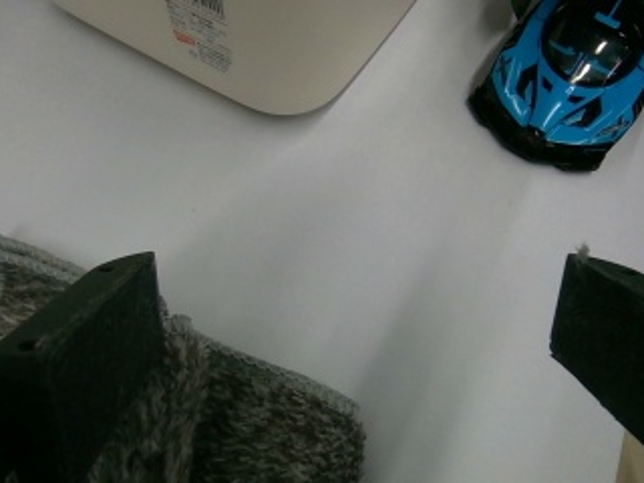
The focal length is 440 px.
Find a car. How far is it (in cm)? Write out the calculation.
Position in the image: (556, 101)
Edges: (518, 23), (643, 102)
Size in pixels = sqrt((643 - 518)^2 + (102 - 23)^2) = 148 px
Actual size ≈ 6.6 cm
Distance = focal length * actual size / size in pixels = 440 * 6.6 / 148 = 19.6 cm
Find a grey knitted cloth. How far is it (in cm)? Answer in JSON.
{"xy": [230, 419], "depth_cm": 12.2}
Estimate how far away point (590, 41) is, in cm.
20.0
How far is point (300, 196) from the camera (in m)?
0.19
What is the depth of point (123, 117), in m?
0.20
